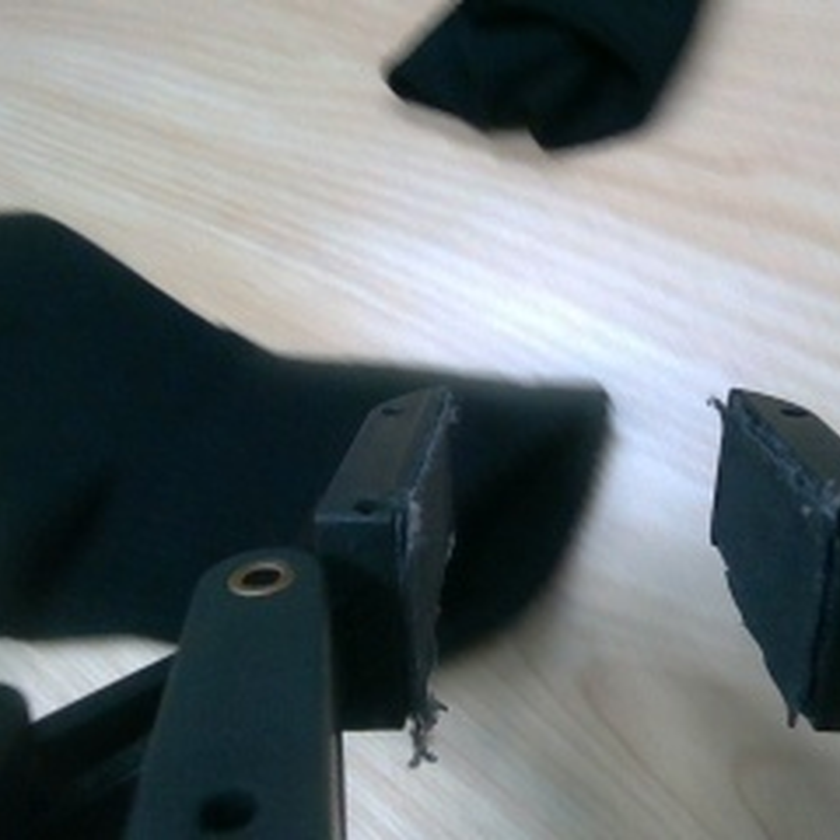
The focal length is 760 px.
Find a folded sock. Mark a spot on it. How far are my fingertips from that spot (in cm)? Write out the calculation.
Where the fingertips would meet: at (570, 463), depth ≈ 11.2 cm
Folded sock: at (558, 61), depth ≈ 20.6 cm
Ahead = object depth − fingertip depth = 20.6 − 11.2 = 9.4 cm
Right of the fingertips ≈ 0.4 cm
Down from the fingertips ≈ -10.4 cm
Straight-line distance = √(ahead² + right² + down²) = √(9.4² + 0.4² + (-10.4)²) = 14.0 cm
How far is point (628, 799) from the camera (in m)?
0.132
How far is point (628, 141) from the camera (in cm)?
21.0
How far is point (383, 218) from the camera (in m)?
0.216
